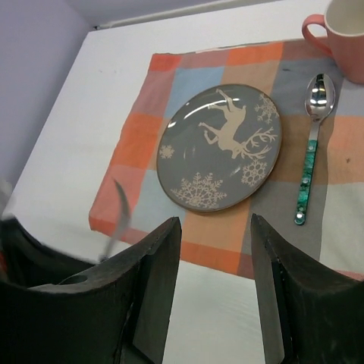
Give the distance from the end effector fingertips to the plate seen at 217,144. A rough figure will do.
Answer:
approximately 13 inches
